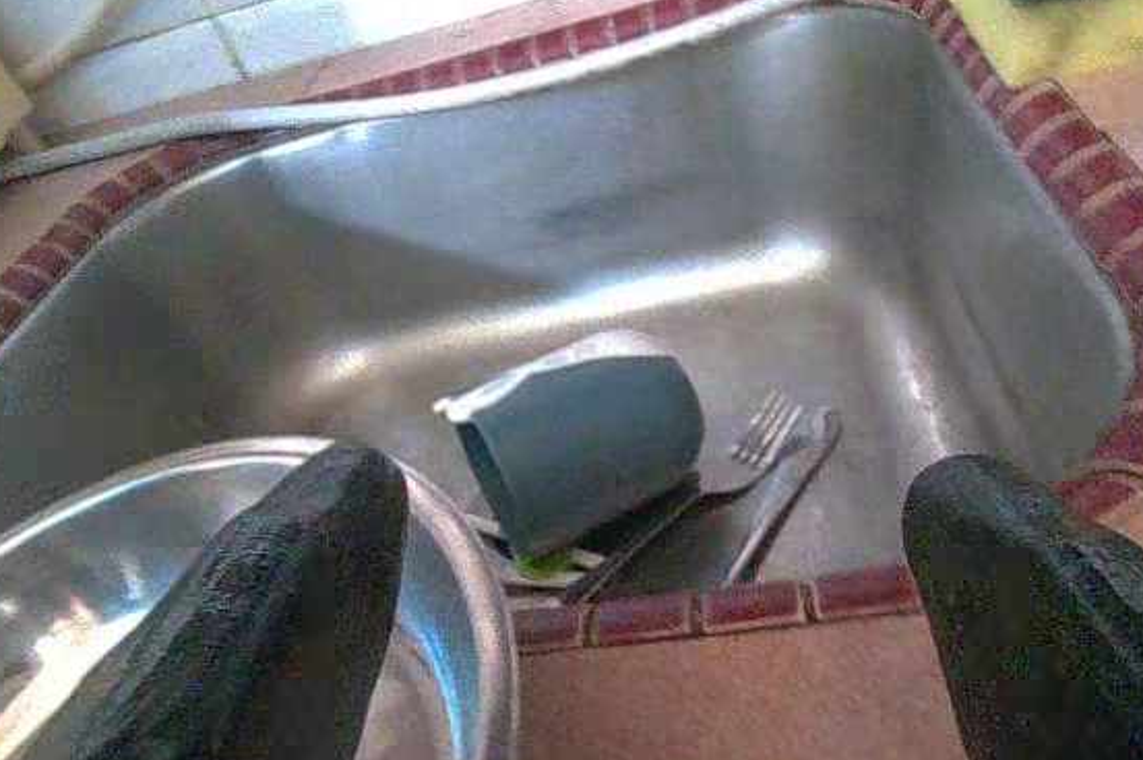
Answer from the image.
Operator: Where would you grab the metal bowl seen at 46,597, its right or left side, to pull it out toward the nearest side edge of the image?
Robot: left
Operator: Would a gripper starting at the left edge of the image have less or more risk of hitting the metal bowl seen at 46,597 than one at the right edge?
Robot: more
